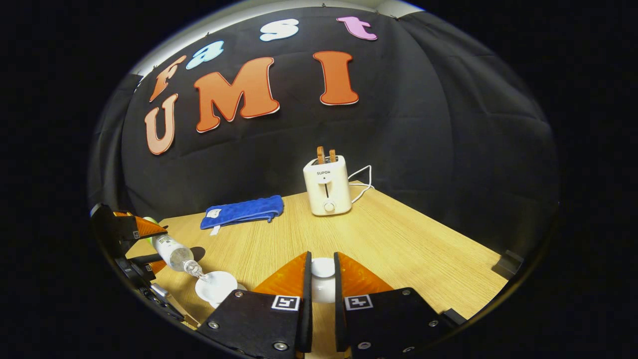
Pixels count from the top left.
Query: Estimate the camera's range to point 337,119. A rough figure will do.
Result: 62cm
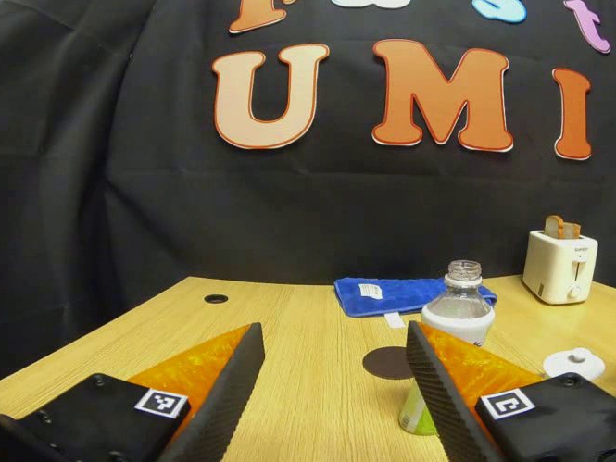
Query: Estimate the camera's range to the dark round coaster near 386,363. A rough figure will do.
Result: 40cm
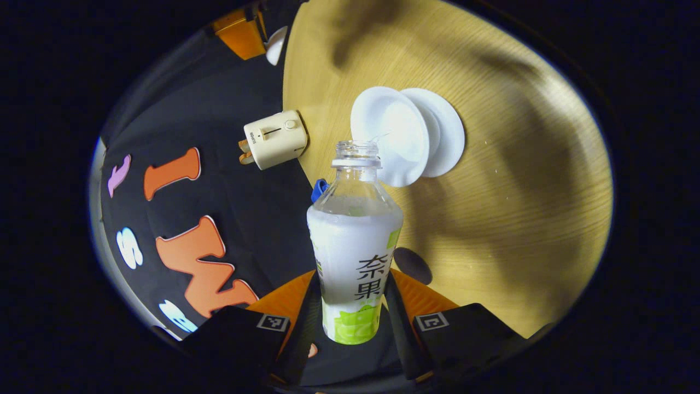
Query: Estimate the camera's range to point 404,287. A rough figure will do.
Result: 10cm
